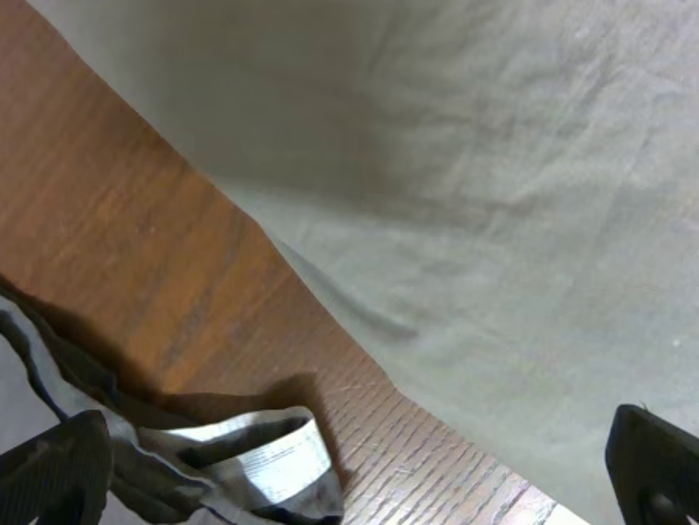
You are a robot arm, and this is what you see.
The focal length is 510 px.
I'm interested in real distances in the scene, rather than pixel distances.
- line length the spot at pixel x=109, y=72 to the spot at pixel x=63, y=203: 2.8 in.
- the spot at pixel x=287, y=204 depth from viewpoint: 7.7 in.
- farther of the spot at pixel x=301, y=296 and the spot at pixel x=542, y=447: The spot at pixel x=301, y=296.
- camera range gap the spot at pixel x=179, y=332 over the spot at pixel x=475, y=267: 2.0 in.
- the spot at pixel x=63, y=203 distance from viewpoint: 9.5 in.
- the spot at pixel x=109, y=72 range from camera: 8.1 in.
